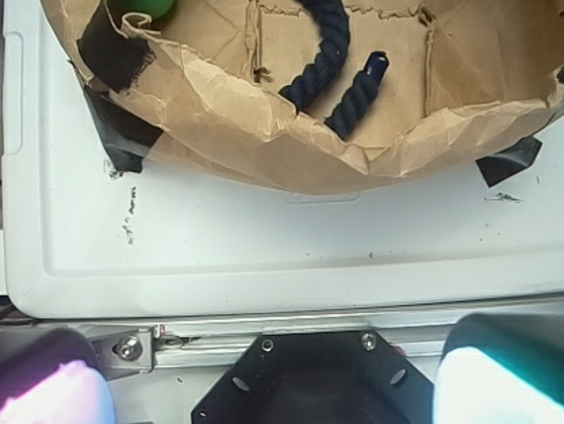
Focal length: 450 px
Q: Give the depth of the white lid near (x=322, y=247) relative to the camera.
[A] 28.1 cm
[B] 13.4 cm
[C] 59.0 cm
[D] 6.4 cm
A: [A] 28.1 cm
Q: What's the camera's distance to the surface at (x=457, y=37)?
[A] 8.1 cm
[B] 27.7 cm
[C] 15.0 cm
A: [B] 27.7 cm
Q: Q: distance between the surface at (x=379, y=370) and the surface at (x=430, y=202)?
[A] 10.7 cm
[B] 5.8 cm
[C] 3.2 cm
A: [A] 10.7 cm
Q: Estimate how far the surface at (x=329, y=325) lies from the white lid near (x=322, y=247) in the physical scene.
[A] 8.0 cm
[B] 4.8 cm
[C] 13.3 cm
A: [B] 4.8 cm
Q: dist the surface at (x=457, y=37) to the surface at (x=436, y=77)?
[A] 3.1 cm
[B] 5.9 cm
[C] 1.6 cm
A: [A] 3.1 cm
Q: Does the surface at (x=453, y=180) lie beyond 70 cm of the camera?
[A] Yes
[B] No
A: [B] No
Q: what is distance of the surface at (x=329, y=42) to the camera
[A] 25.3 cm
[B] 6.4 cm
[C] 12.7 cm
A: [A] 25.3 cm
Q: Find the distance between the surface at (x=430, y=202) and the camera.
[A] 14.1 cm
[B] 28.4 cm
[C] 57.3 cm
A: [B] 28.4 cm
